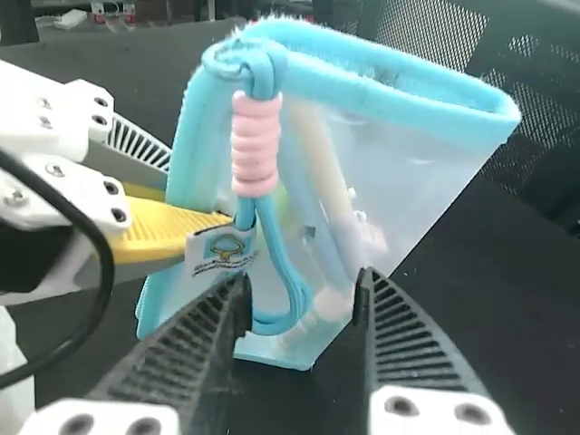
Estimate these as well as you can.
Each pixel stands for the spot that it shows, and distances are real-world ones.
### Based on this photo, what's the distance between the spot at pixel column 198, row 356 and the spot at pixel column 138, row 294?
Somewhere around 228 mm.

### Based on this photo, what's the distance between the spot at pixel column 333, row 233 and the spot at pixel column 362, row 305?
Somewhere around 55 mm.

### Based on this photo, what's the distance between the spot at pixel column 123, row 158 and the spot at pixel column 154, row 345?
Somewhere around 90 mm.

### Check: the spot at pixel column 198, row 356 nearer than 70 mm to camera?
No.

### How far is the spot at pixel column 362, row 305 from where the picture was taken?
Approximately 120 mm.

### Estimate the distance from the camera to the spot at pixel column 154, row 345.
It's 95 mm away.

